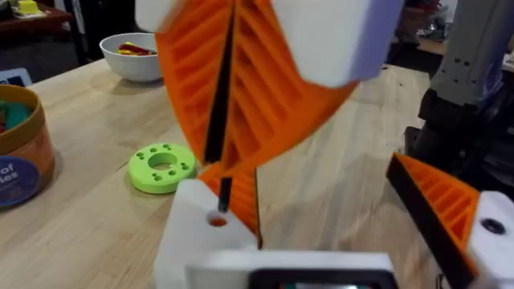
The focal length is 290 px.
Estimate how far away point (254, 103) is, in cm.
11.6
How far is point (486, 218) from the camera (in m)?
0.14
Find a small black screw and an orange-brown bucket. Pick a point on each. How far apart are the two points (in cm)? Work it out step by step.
Small black screw: at (493, 225), depth: about 14.2 cm
Orange-brown bucket: at (27, 164), depth: about 32.2 cm
Difference across the image: about 36.6 cm
Depth difference = 32.2 - 14.2 = 18.0 cm
Distance = sqrt(difference across the image^2 + depth difference^2) = sqrt(36.6^2 + 18.0^2) = 40.8 cm
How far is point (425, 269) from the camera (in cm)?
32.6
